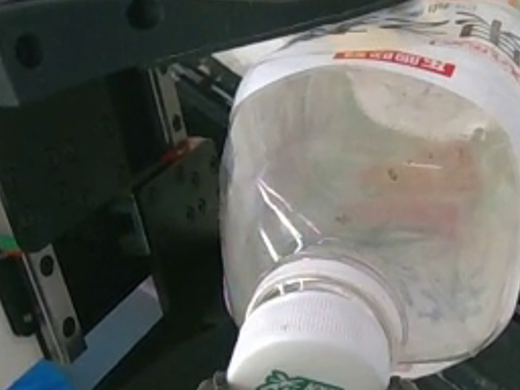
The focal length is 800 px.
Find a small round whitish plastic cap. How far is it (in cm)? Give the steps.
Position in the image: (311, 356)
Opposite edges: (228, 375), (388, 375)
Apparent span = 388 - 228 = 160 px
Actual span ≈ 2.8 cm
Depth = focal length × actual span / apparent span = 800 × 2.8 / 160 = 14.0 cm
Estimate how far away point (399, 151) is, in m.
0.170
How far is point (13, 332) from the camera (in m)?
0.217
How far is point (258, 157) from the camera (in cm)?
17.5
